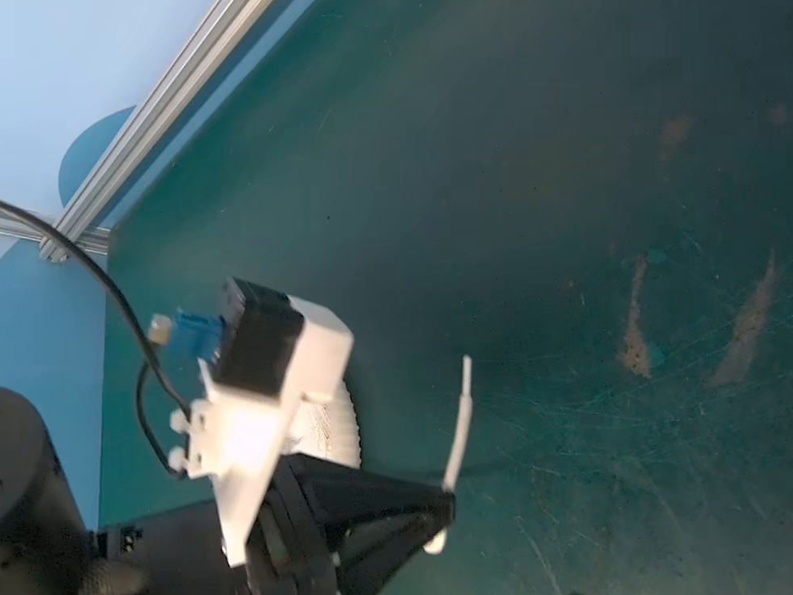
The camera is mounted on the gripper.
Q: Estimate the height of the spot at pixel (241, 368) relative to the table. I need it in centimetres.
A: Relative to the table, the height of the spot at pixel (241, 368) is 19 centimetres.
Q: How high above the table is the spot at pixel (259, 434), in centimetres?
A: Relative to the table, the height of the spot at pixel (259, 434) is 18 centimetres.
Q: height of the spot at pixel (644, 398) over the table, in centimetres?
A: Relative to the table, the height of the spot at pixel (644, 398) is 0 centimetres.
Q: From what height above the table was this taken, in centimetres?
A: The camera is 29 centimetres above the table.
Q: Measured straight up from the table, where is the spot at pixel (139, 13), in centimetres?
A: The spot at pixel (139, 13) is 11 centimetres above the table.
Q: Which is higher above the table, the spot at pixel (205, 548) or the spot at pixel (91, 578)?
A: Of the spot at pixel (205, 548) and the spot at pixel (91, 578), the spot at pixel (91, 578) is higher.
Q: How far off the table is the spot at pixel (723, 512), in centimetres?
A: Measured up from the table, the spot at pixel (723, 512) is at 0 centimetres.
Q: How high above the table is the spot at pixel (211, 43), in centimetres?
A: Relative to the table, the height of the spot at pixel (211, 43) is 6 centimetres.
